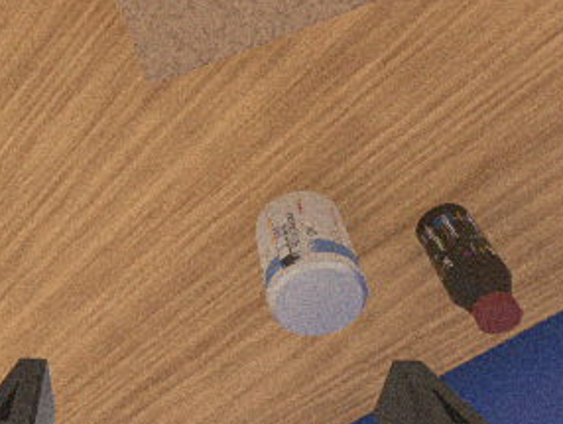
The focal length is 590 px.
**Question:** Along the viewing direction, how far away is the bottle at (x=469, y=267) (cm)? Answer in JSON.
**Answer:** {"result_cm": 49.1}

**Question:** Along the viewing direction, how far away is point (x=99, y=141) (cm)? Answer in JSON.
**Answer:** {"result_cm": 48.0}

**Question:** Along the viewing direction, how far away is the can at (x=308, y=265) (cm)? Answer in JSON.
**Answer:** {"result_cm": 44.2}

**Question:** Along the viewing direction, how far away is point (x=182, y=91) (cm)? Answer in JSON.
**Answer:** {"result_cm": 47.2}

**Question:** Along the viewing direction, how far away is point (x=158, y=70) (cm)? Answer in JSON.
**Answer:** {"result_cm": 38.6}

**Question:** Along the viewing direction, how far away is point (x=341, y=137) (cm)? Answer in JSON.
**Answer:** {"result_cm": 51.4}

